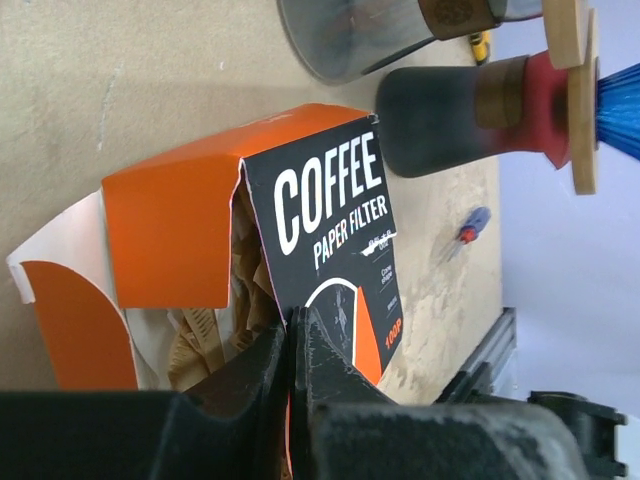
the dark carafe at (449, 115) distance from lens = 0.304 meters.
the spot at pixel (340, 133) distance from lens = 0.169 meters.
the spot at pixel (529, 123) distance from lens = 0.281 meters.
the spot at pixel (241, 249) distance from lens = 0.130 meters.
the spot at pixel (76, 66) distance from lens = 0.148 meters.
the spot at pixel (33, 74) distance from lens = 0.137 meters.
